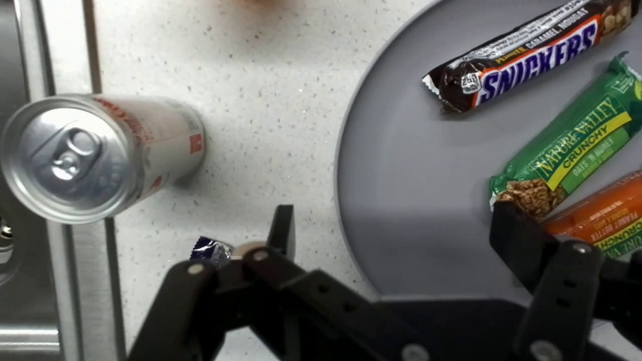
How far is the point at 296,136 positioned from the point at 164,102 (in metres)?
0.088

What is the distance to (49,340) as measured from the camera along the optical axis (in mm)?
388

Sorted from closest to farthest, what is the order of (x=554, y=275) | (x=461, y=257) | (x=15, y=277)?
(x=554, y=275) → (x=461, y=257) → (x=15, y=277)

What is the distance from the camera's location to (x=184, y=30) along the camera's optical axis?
0.242m

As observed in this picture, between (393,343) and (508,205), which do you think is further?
(508,205)

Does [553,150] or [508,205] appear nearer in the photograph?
[508,205]

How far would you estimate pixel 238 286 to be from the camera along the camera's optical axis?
107mm

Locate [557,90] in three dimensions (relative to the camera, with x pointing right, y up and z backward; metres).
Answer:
(0.162, 0.060, -0.255)

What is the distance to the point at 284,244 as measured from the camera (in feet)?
0.411

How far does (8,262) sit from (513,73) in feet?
1.758

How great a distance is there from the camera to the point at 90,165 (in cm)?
15.3

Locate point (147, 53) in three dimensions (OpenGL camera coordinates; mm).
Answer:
(-118, 82, -244)

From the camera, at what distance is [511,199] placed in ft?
0.804

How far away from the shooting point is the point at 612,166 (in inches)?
10.48

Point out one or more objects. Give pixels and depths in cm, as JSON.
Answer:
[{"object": "Snickers", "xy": [531, 57], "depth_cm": 22.1}]

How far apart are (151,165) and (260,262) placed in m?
0.092

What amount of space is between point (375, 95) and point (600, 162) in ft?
0.502

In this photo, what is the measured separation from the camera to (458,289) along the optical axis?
10.96 inches
